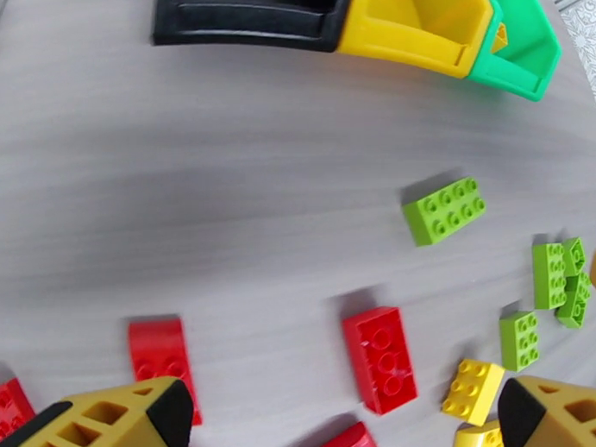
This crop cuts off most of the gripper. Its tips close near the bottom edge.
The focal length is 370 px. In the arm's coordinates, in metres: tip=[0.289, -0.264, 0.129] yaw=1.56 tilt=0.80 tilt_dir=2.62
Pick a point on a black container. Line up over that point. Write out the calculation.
Black container: at (280, 13)
Where the gripper would land: (242, 355)
Gap right in the picture ≈ -0.003 m
Gap up in the picture ≈ 0.196 m
Picture right, in the arm's axes = (cos(yaw), sin(yaw)) = (cos(1.56), sin(1.56)) = (0.011, 1.000)
Picture up, in the arm's axes = (-sin(yaw), cos(yaw)) = (-1.000, 0.011)
Move = gap right · picture right + gap up · picture up = -0.003 · (0.011, 1.000) + 0.196 · (-1.000, 0.011) = (-0.196, -0.001) m
Goal = tip + move = (0.289, -0.264) + (-0.196, -0.001) = (0.093, -0.265) m
Distance to move = √((-0.196)² + (-0.001)²) = 0.196 m
Lined up to begin with (within 0.02 m)? 0.196 ≥ 0.02, so no
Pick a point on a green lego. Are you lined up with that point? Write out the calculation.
Green lego: at (438, 215)
Where the gripper would land: (242, 355)
Gap right in the picture ≈ 0.128 m
Gap up in the picture ≈ 0.091 m
Picture right, in the arm's axes = (cos(yaw), sin(yaw)) = (cos(1.56), sin(1.56)) = (0.011, 1.000)
Picture up, in the arm's axes = (-sin(yaw), cos(yaw)) = (-1.000, 0.011)
Move = gap right · picture right + gap up · picture up = 0.128 · (0.011, 1.000) + 0.091 · (-1.000, 0.011) = (-0.090, 0.129) m
Goal = tip + move = (0.289, -0.264) + (-0.090, 0.129) = (0.199, -0.135) m
Distance to move = √((-0.090)² + 0.129²) = 0.157 m
Lined up (within 0.02 m)? 0.157 ≥ 0.02, so no
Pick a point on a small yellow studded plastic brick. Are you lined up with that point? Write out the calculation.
Small yellow studded plastic brick: at (469, 399)
Where the gripper would land: (242, 355)
Gap right in the picture ≈ 0.158 m
Gap up in the picture ≈ -0.044 m
Picture right, in the arm's axes = (cos(yaw), sin(yaw)) = (cos(1.56), sin(1.56)) = (0.011, 1.000)
Picture up, in the arm's axes = (-sin(yaw), cos(yaw)) = (-1.000, 0.011)
Move = gap right · picture right + gap up · picture up = 0.158 · (0.011, 1.000) + (-0.044) · (-1.000, 0.011) = (0.046, 0.158) m
Goal = tip + move = (0.289, -0.264) + (0.046, 0.158) = (0.335, -0.106) m
Distance to move = √(0.046² + 0.158²) = 0.165 m
Lined up (within 0.02 m)? 0.165 ≥ 0.02, so no
